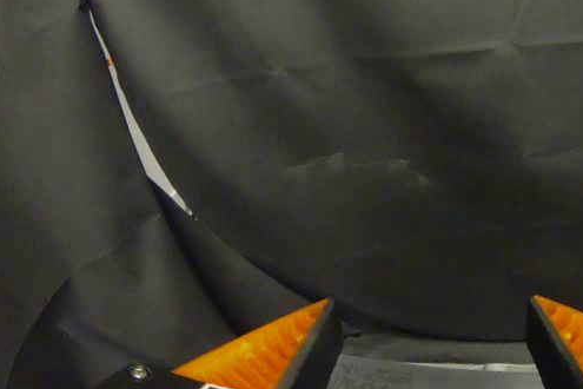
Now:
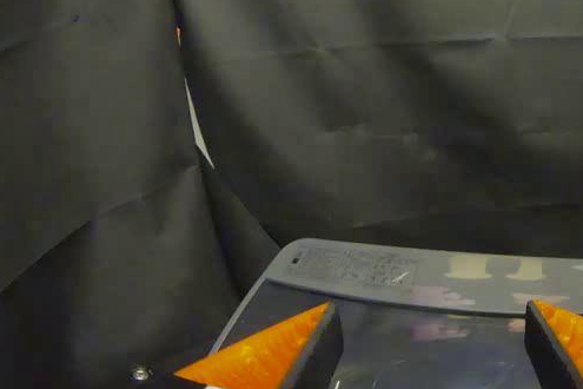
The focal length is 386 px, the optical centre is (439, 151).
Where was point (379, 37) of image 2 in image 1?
[349, 50]
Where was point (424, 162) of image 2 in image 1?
[415, 190]
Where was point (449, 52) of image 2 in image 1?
[439, 67]
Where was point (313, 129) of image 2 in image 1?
[283, 162]
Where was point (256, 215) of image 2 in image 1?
[236, 248]
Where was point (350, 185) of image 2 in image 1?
[333, 218]
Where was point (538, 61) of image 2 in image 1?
[552, 74]
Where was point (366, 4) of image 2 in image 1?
[329, 9]
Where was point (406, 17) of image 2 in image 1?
[382, 23]
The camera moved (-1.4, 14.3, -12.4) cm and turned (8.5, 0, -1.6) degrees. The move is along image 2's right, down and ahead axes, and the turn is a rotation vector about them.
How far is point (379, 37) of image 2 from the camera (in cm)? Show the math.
Same point in image 1: (349, 50)
Lens distortion: too large to triangulate
Depth ≈ 63.7 cm
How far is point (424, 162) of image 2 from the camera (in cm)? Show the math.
Same point in image 1: (415, 190)
Lens distortion: too large to triangulate
Depth ≈ 73.5 cm
